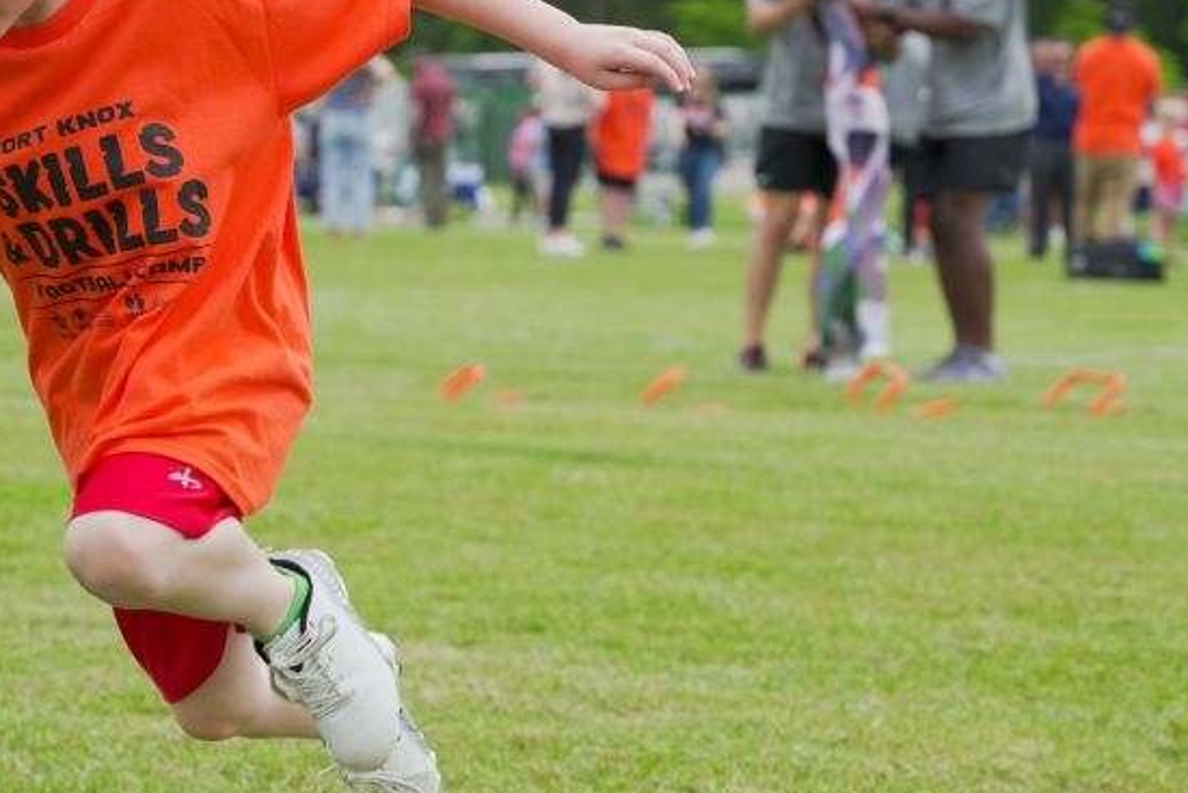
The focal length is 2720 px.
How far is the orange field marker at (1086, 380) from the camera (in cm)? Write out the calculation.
Edges: (1046, 390), (1123, 401)
Actual size parallel to the image plane ≈ 30.5 cm
Apparent size = sqrt((1123 - 1046)^2 + (401 - 390)^2) = 78 px
Depth = focal length * actual size / apparent size = 2720 * 30.5 / 78 = 1063.6 cm
